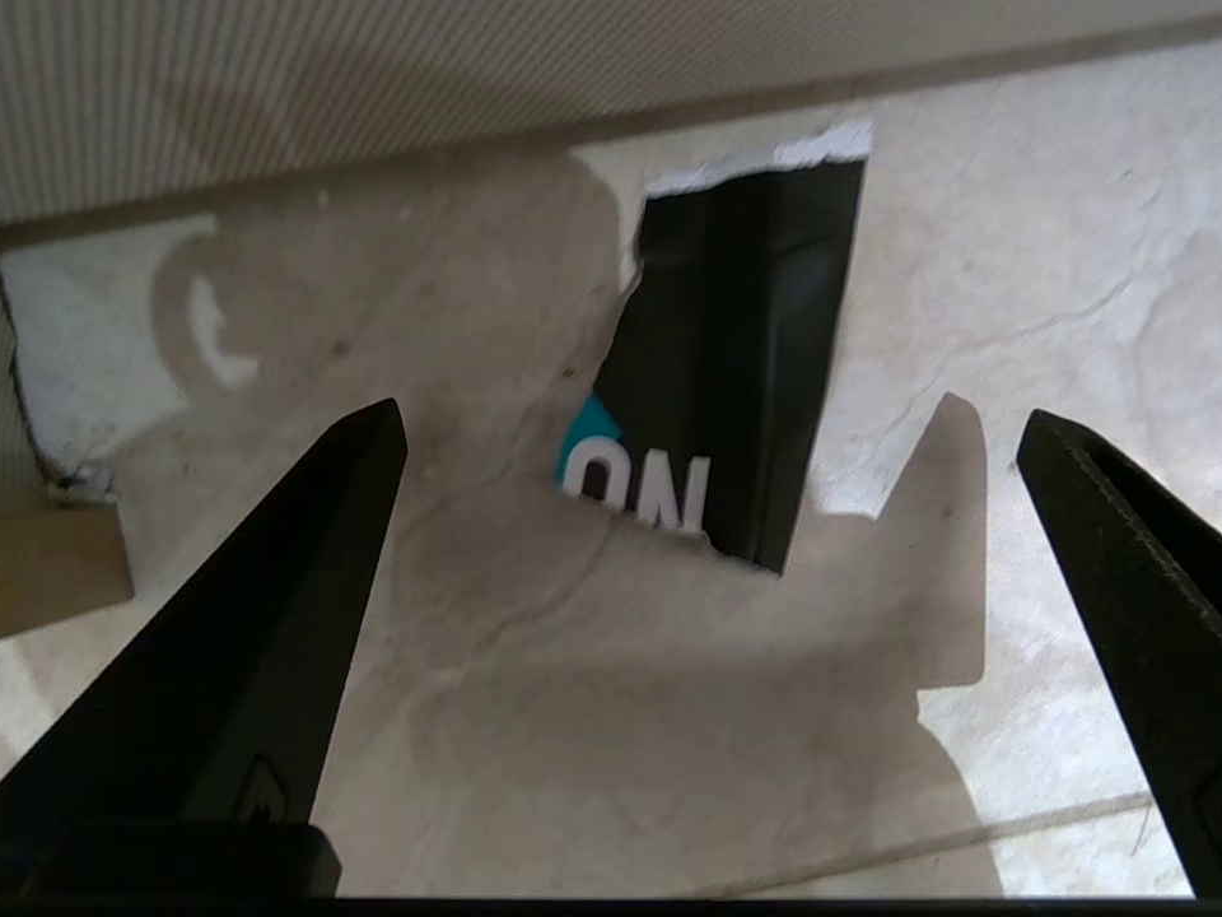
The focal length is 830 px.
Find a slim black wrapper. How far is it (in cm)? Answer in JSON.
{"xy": [719, 369], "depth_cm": 12.6}
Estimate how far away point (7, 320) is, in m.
0.127
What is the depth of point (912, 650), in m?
0.132
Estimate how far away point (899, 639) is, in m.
0.132
